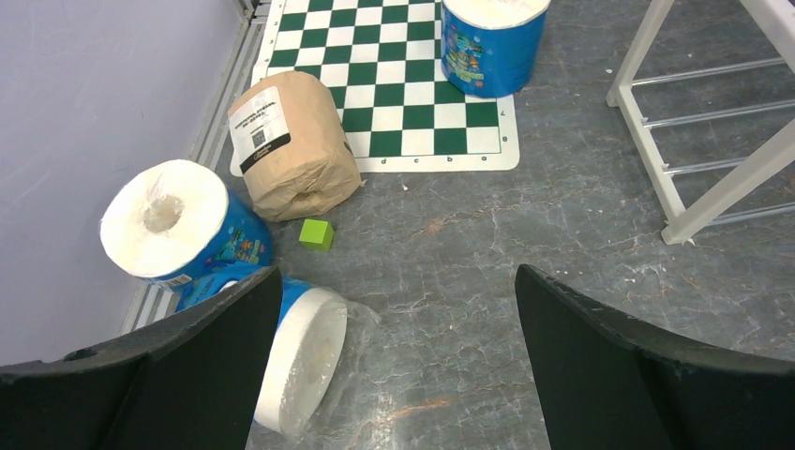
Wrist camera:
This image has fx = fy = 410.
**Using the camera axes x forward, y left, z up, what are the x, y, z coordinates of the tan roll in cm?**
(35.8, 9.7, 6.3)

